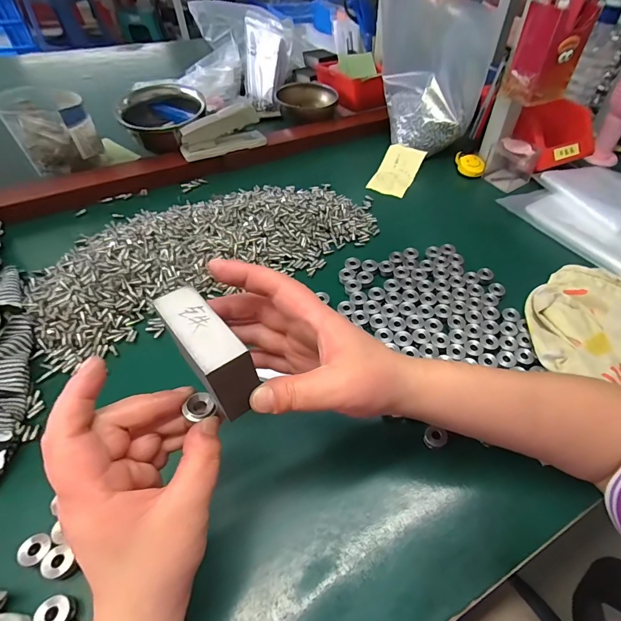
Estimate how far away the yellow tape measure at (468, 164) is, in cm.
61.1
